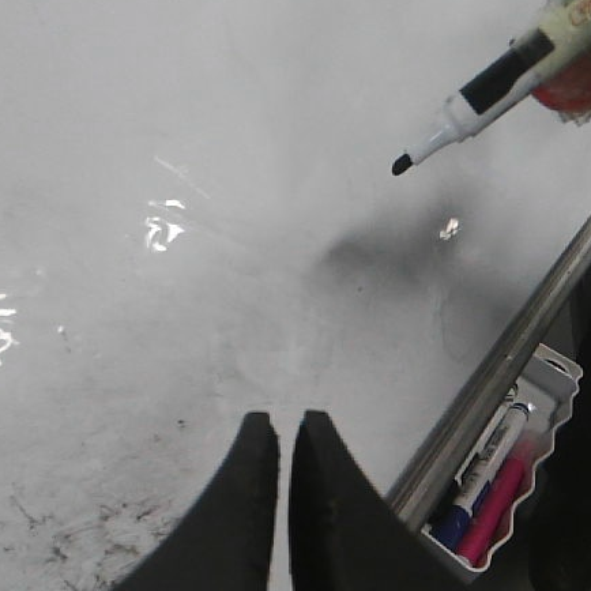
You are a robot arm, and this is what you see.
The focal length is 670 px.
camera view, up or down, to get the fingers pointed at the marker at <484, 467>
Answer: down
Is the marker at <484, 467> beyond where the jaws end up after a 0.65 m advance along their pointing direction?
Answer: No
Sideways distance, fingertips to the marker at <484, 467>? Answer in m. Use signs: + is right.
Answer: 0.144
